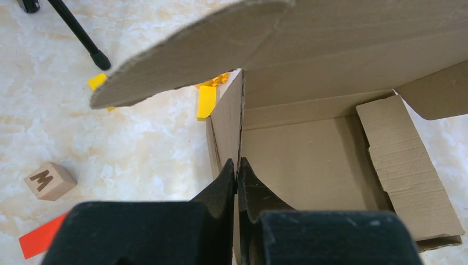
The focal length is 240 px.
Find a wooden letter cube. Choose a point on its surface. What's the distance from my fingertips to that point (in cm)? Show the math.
Where the fingertips would meet: pixel (237, 163), depth ≈ 14.9 cm
Wooden letter cube: pixel (49, 181), depth ≈ 25.8 cm
Forward = object depth - fingertip depth = 25.8 - 14.9 = 10.9 cm
Right of the fingertips ≈ -20.6 cm
Down from the fingertips ≈ 3.5 cm
Total distance = √(forward² + right² + down²) = √(10.9² + (-20.6)² + 3.5²) = 23.6 cm
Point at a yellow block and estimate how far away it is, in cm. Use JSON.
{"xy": [207, 92], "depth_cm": 34.0}
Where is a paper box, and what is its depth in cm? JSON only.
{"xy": [327, 135], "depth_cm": 34.2}
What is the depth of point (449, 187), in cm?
34.9
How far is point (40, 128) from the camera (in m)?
0.31
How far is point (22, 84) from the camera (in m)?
0.32
